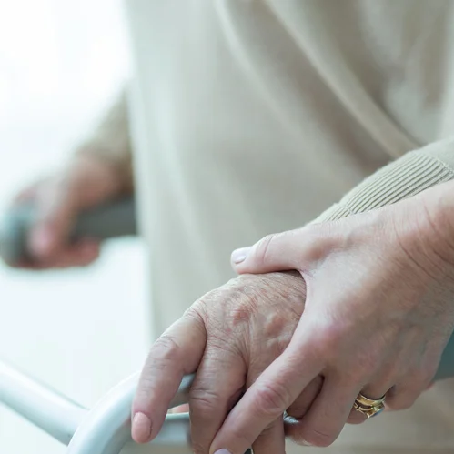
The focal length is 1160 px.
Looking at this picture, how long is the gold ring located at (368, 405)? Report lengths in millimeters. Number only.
20
